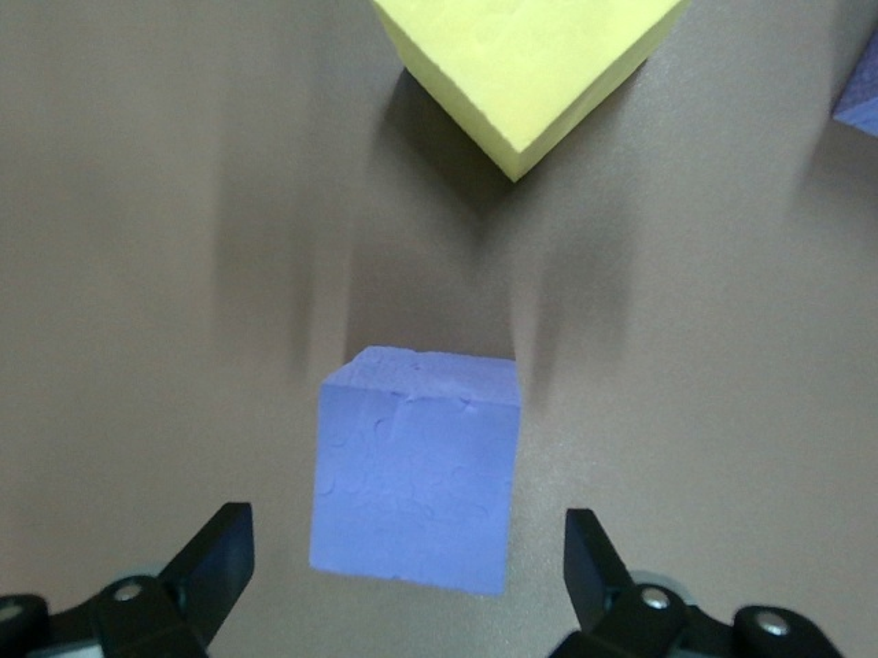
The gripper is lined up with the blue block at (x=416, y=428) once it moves 0.3cm to the right and 3.7cm up.
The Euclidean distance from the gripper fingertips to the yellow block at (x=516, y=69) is 13.6cm.
